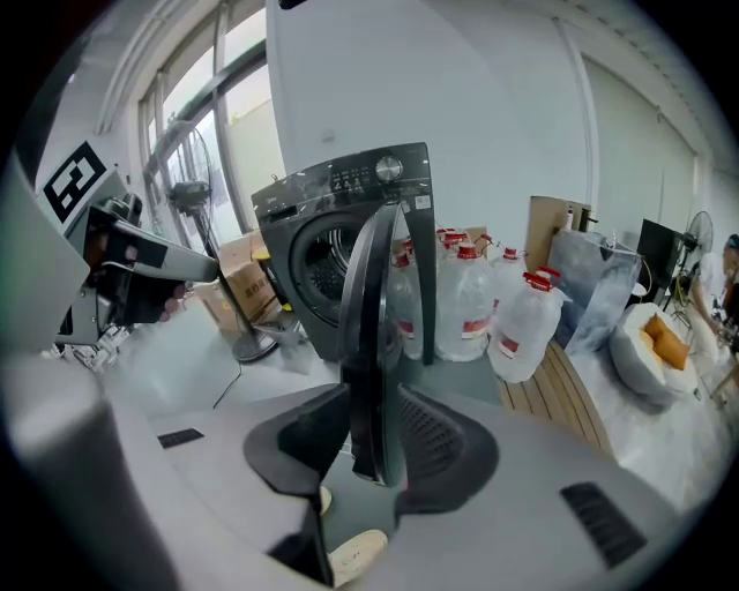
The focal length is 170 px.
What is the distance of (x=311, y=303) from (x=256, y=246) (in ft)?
3.75

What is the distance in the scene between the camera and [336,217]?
0.49m

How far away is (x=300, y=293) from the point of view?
28.06 inches

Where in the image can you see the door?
(377, 322)

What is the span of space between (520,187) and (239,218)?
272.4 cm

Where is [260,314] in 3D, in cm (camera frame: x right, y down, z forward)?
(-106.1, 16.4, 145.7)

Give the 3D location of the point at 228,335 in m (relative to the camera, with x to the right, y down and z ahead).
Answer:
(-1.349, 0.354, 1.317)

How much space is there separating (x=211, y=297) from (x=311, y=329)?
112.3 cm

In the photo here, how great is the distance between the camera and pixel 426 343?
71.2 centimetres

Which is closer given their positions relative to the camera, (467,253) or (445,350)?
(467,253)

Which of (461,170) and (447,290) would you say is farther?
(461,170)

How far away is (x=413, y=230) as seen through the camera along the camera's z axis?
478 mm

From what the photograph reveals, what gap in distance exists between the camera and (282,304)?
1.52 m

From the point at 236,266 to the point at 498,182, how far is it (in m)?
2.19

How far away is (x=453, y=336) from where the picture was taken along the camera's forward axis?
723 millimetres

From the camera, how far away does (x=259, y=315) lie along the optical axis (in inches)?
56.88

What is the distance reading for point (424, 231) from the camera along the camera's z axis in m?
0.47
